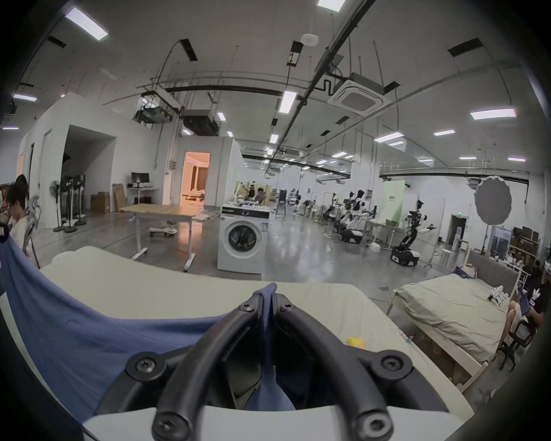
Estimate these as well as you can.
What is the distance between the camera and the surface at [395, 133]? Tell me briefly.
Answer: Around 3.66 m.
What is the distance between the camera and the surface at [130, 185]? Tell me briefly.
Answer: Around 4.33 m.
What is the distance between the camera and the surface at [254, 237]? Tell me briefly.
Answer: Around 2.12 m.
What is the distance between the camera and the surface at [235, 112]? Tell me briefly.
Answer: Around 7.84 m.
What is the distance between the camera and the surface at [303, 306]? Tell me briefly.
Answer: Around 0.74 m.
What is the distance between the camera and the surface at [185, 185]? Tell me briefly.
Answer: Around 6.93 m.
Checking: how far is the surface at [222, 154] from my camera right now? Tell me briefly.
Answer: 6.33 m from the camera.
